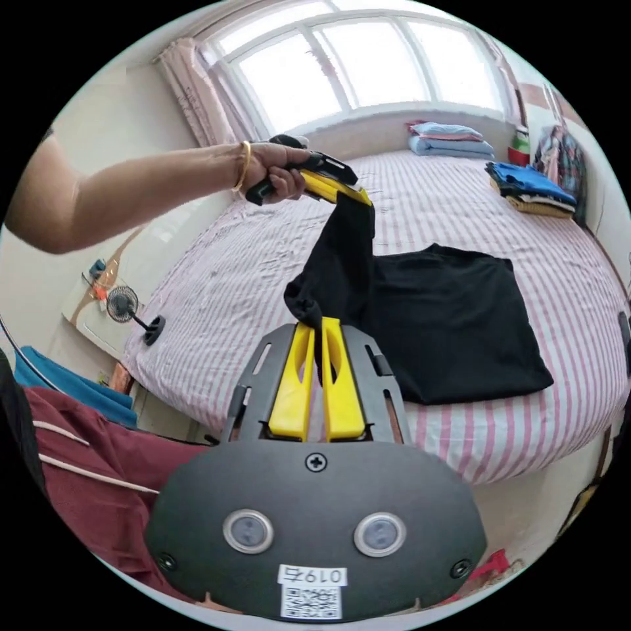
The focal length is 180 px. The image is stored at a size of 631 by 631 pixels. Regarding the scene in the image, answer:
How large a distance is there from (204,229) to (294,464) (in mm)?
2058

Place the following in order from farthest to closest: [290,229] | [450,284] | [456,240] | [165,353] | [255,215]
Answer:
[255,215], [290,229], [165,353], [456,240], [450,284]

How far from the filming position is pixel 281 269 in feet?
2.087

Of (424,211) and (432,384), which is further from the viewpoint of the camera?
(424,211)

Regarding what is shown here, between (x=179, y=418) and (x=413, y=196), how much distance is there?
196.5cm

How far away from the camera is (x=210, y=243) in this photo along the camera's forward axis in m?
1.221

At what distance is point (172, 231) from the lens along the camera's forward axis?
3.920 ft

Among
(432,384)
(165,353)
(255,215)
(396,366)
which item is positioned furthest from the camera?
(255,215)

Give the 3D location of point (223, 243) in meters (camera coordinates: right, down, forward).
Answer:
(-0.633, -0.515, 1.081)

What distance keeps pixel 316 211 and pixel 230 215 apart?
1170mm

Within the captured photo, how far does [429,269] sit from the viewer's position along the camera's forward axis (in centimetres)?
37.0

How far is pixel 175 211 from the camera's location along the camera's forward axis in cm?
119.3

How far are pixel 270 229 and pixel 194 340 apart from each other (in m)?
0.677

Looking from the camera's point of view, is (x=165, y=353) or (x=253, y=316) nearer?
(x=253, y=316)

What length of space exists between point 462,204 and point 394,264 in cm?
48.3

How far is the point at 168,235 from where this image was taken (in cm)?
116.5

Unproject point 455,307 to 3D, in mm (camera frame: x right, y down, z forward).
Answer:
(263, -24, 296)

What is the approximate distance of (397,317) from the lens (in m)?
0.345

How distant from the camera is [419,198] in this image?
1.939 feet

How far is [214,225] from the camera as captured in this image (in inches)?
57.83

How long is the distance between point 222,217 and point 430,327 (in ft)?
6.562

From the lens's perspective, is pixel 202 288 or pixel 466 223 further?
pixel 202 288

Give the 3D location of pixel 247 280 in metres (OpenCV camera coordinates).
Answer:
(-0.276, -0.156, 0.680)
